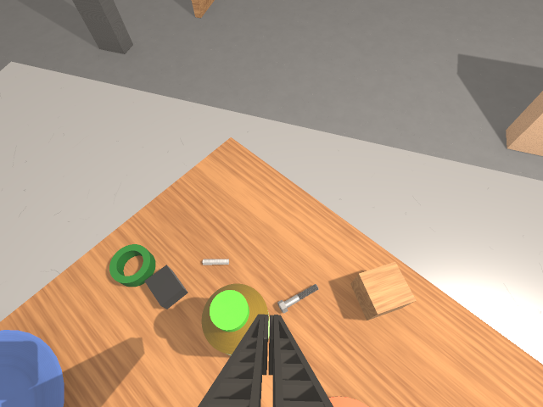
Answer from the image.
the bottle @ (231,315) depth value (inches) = 9.2
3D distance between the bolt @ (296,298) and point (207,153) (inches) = 10.1
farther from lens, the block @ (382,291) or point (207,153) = point (207,153)
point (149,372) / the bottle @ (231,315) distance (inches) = 6.5
